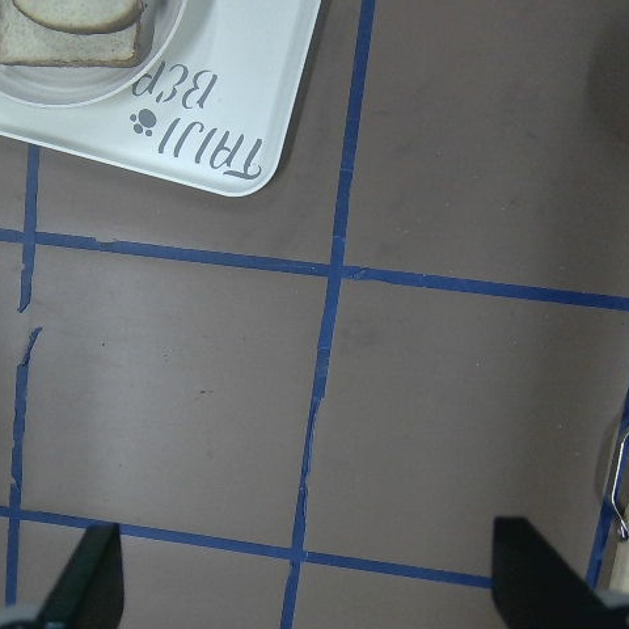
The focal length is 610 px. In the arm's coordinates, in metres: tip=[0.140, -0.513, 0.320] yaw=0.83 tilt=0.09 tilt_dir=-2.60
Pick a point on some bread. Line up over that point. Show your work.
Bread: pixel (26, 42)
Spot straight below the gripper: (310, 352)
Gap right in the picture: about -0.205 m
Gap up in the picture: about 0.237 m
Picture right, in the arm's axes = (cos(yaw), sin(yaw)) = (cos(0.83), sin(0.83)) = (0.675, 0.738)
Picture up, in the arm's axes = (-sin(yaw), cos(yaw)) = (-0.738, 0.675)
Move = gap right * picture right + gap up * picture up = -0.205 * (0.675, 0.738) + 0.237 * (-0.738, 0.675) = (-0.313, 0.009) m
Goal = tip + move = (0.140, -0.513) + (-0.313, 0.009) = (-0.173, -0.504) m
Distance to move = sqrt((-0.313)^2 + 0.009^2) = 0.313 m
Lined up before the move (within 0.02 m)? 0.313 >= 0.02, so no
